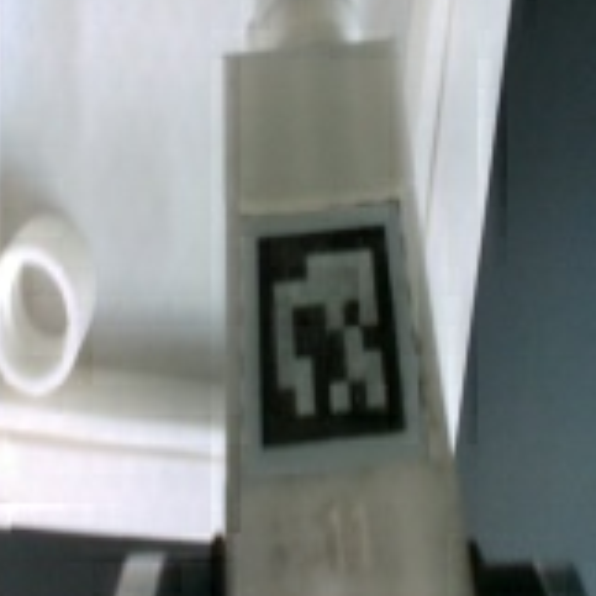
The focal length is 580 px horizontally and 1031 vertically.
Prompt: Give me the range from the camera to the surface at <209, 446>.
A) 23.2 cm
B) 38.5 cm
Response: A

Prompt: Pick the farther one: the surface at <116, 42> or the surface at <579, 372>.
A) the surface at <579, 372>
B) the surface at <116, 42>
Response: A

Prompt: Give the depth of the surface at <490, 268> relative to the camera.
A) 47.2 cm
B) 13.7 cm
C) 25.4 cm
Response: C

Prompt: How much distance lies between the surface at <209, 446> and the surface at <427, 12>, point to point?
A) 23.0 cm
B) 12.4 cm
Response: B

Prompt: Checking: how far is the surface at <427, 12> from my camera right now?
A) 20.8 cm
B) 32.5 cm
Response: A

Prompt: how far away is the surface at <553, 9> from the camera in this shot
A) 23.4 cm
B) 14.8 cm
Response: A

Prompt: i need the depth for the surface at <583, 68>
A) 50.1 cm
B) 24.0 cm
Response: B

